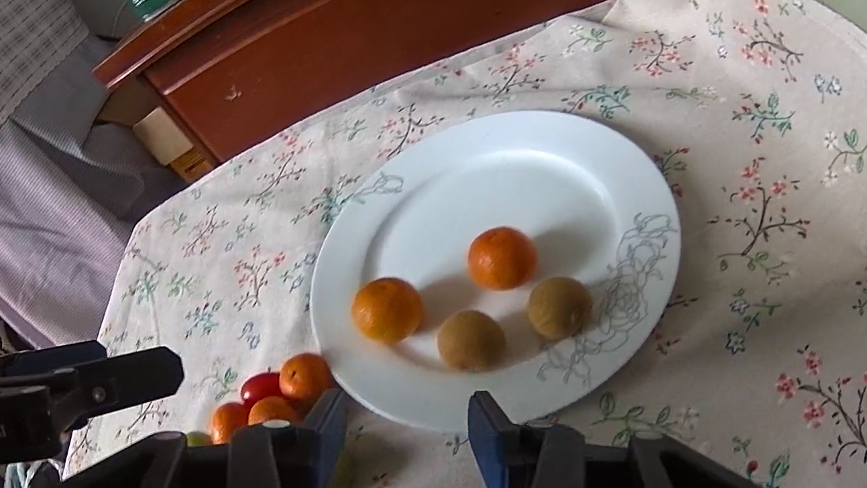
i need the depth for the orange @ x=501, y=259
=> 22.9 centimetres.
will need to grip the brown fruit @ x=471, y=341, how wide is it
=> 3.0 centimetres.
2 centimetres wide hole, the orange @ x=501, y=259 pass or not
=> Nope.
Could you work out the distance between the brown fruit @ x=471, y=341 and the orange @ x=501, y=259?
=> 4.2 centimetres.
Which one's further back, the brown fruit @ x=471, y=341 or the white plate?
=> The white plate.
